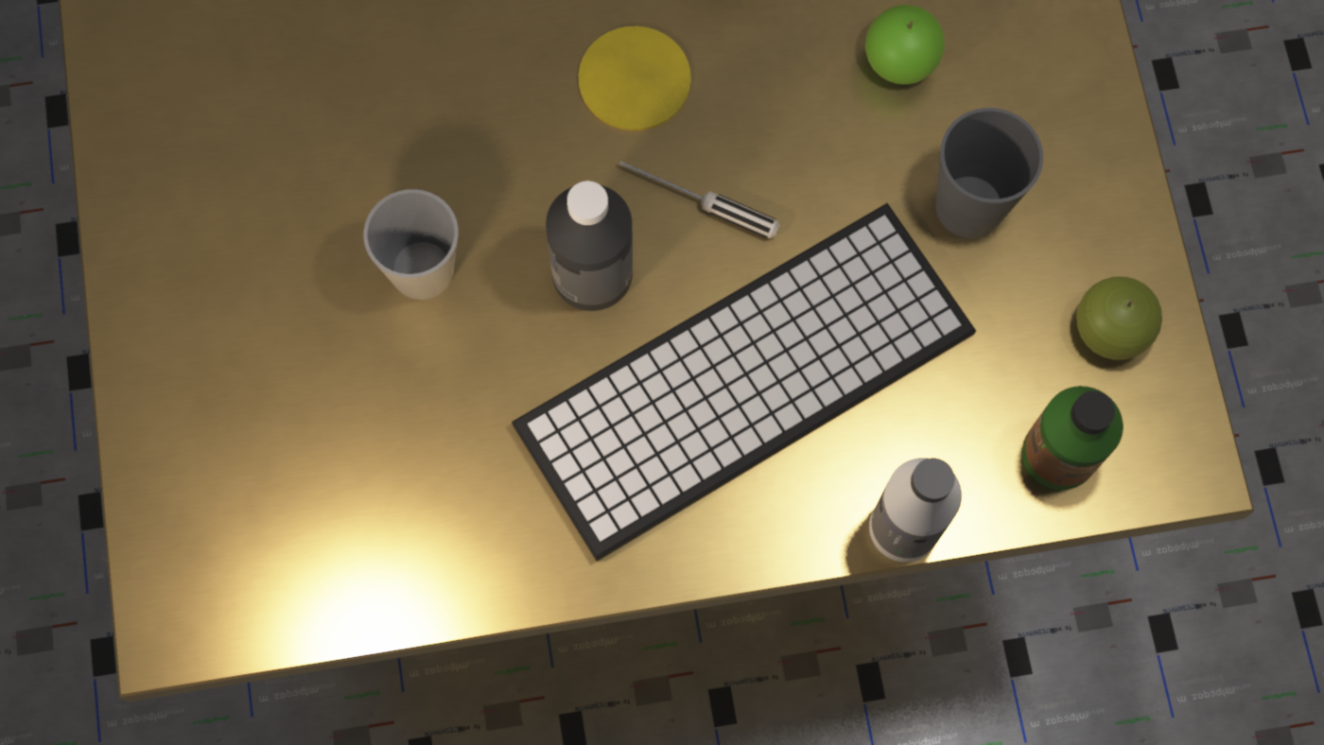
Next, the distance between the cup located at (413, 242) and the screwdriver located at (726, 209). Use cm. Return JSON.
Answer:
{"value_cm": 26}
Find the depth of the keyboard. Use cm. Return JSON.
Answer:
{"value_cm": 157}
Could you tell me whether the keyboard would fit into a gap 30 centimeters wide? Return JSON.
Answer:
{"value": true}
More than 14 centimeters wide: is that true of the cup located at (413, 242)? Return JSON.
Answer:
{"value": false}
What distance is the cup located at (413, 242) from the camera at? Use cm. Return JSON.
Answer:
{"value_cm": 161}
